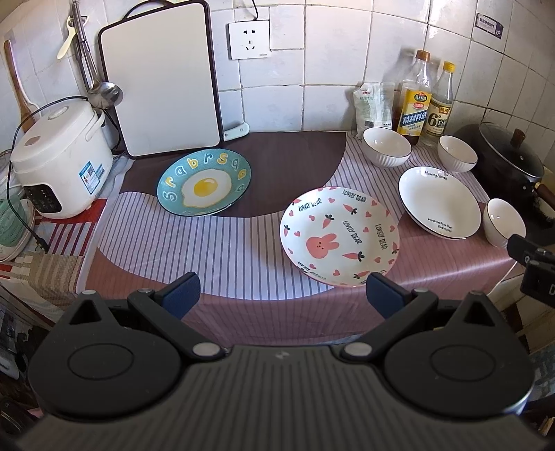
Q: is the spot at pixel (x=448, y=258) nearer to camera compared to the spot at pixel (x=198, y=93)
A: yes
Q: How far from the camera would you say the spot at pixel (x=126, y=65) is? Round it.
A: 44cm
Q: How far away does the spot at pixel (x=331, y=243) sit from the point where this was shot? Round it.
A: 43cm
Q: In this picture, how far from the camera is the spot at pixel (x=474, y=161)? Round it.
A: 51cm
